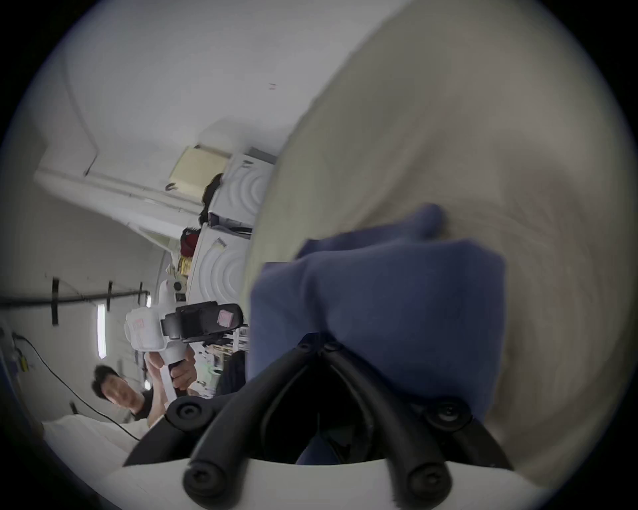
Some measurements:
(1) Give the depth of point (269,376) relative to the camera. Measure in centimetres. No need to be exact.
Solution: 7
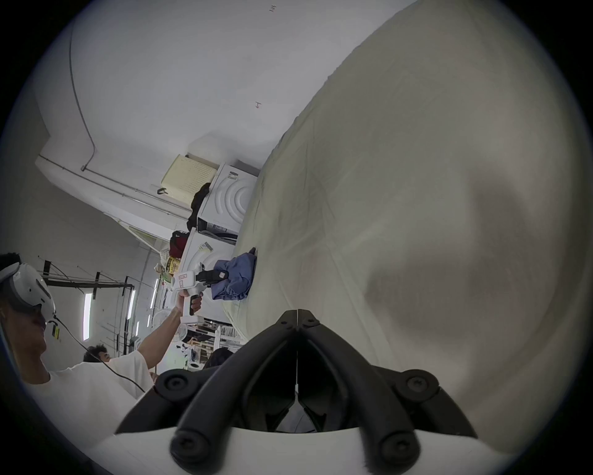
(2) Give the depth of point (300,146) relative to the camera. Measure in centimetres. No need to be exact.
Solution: 55
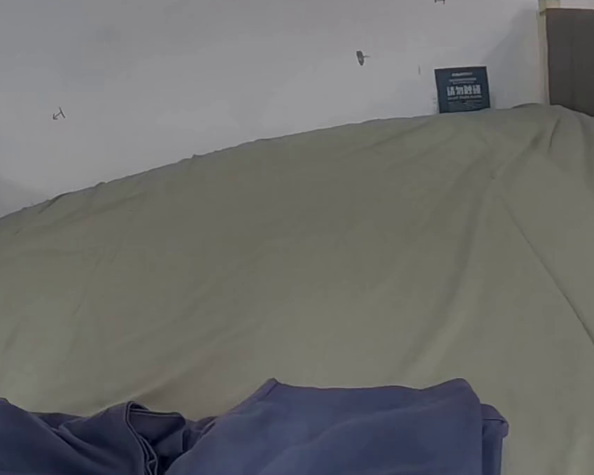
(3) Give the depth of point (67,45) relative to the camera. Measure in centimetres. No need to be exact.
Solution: 107
